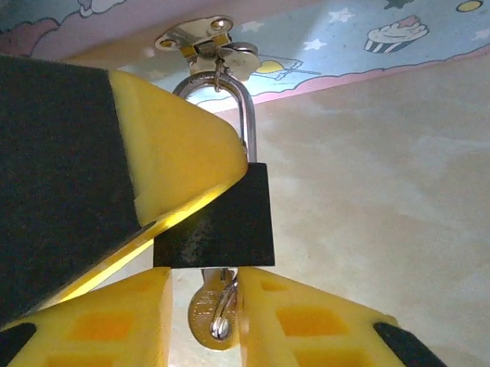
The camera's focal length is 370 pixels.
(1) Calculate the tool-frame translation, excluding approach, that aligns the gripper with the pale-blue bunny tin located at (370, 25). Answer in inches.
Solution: right by 1.8 in; up by 2.3 in
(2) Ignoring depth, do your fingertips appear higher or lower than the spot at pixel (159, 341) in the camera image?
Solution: higher
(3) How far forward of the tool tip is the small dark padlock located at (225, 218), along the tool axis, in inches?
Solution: 0.3 in
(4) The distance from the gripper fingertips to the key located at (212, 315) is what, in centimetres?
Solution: 1.3 cm
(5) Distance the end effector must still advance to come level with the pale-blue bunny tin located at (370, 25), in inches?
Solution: 1.5 in
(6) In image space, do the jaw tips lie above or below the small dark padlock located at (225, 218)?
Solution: below
